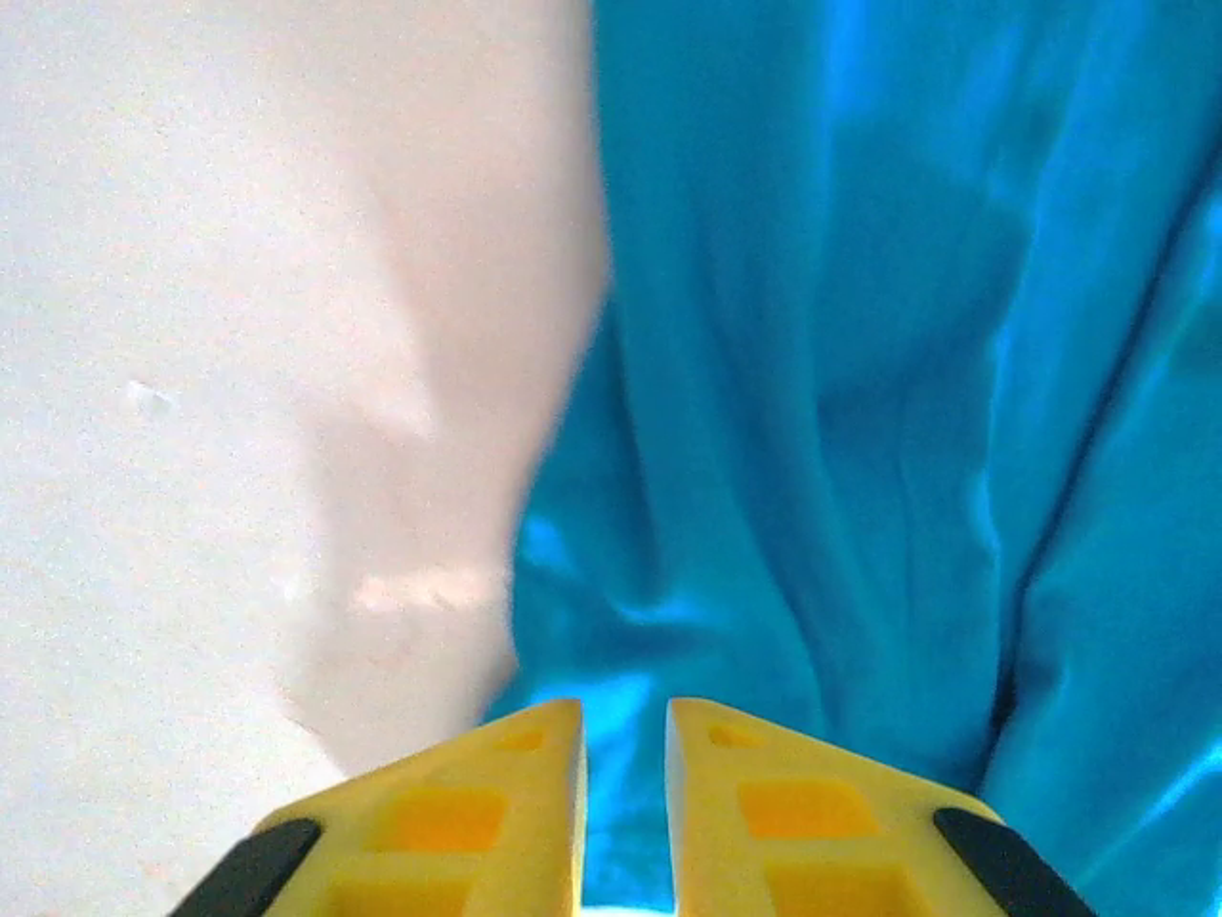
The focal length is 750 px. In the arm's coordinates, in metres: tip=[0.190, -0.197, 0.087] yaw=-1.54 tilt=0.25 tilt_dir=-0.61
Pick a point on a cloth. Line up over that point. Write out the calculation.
Cloth: at (875, 491)
Going straight down, the gripper lands at: (574, 542)
Gap right in the picture ≈ 0.065 m
Gap up in the picture ≈ 0.008 m
Picture right, in the arm's axes = (cos(yaw), sin(yaw)) = (cos(-1.54), sin(-1.54)) = (0.031, -1.000)
Picture up, in the arm's axes = (-sin(yaw), cos(yaw)) = (1.000, 0.031)
Move = gap right × picture right + gap up × picture up = 0.065 × (0.031, -1.000) + 0.008 × (1.000, 0.031) = (0.010, -0.065) m
New position = tip + move = (0.190, -0.197) + (0.010, -0.065) = (0.200, -0.262) m
Distance to move = √(0.010² + (-0.065)²) = 0.066 m
Lined up before moving (within 0.02 m)? 0.066 ≥ 0.02, so no
